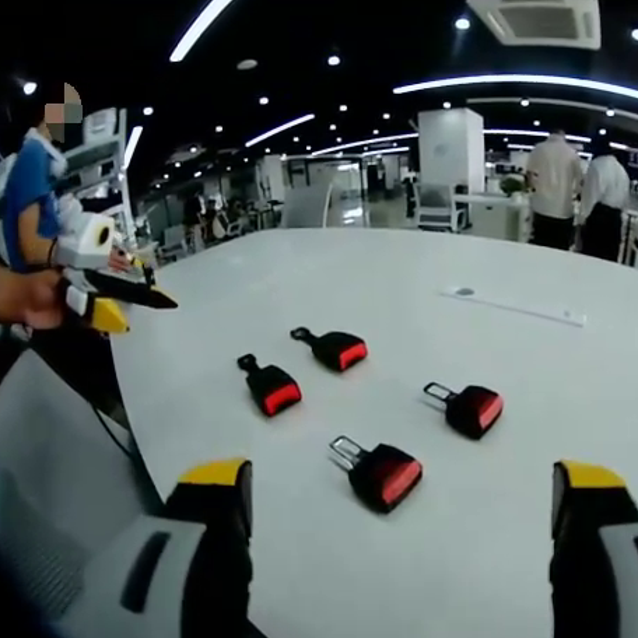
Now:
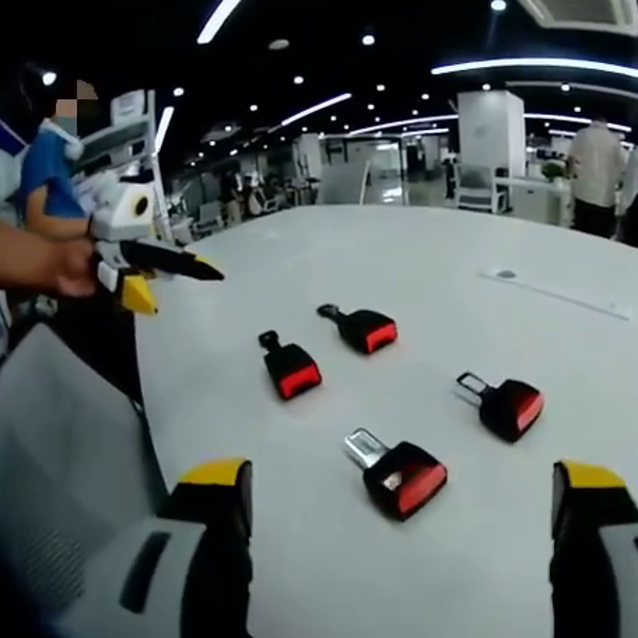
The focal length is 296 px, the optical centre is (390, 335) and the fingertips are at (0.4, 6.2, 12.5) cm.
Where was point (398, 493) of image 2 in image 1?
[380, 489]
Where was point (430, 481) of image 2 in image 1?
[407, 477]
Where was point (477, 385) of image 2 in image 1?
[442, 392]
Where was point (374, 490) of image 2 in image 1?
[358, 488]
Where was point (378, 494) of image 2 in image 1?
[362, 492]
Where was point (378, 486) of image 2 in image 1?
[362, 484]
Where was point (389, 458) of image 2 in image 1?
[369, 459]
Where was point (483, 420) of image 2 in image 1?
[449, 422]
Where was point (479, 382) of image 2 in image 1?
[443, 390]
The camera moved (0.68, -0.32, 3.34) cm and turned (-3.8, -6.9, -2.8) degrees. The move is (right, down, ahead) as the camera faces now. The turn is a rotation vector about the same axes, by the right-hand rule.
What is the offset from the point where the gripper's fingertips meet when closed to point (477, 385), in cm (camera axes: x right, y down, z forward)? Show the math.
In image 1: (442, 392)
Lens distortion: small
With the camera's turn undone = (442, 392) rotated by (3.8, 6.9, 2.8) degrees = (476, 377)
Shift in y = 377 - 385 = -8 px, too small to triangulate
Depth by eye ~ 28.1 cm
Right of the camera ~ 8.7 cm
Down from the camera ~ 4.9 cm
From the fingertips = (right, down, depth) - fingertips = (8.7, 4.9, 28.1) - (0.4, 6.2, 12.5) = (8.3, -1.3, 15.6) cm
Would closing now pinch that exact spot? no
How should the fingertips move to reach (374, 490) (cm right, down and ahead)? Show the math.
In image 1: (358, 488)
Lens distortion: significant, but it mostly cancels in the depth
With the camera's turn undone = (358, 488) rotated by (3.8, 6.9, 2.8) degrees = (388, 462)
Shift in y = 462 - 490 = -28 px
Pixels from centre = 462 - 335 = 127 px
Depth = (focal length * move down - pixels from centre * move ahead) / shift = (296 * (-0.32) - 127 * 3.34) / (-28) = (-94.72 - 424.18) / (-28) = -518.9 / (-28) = 18.5 cm
Right of the camera ~ -1.1 cm
Down from the camera ~ 10.7 cm
From the fingertips = (right, down, depth) - fingertips = (-1.1, 10.7, 18.5) - (0.4, 6.2, 12.5) = (-1.5, 4.5, 6.0) cm
Would closing now pinch that exact spot? no
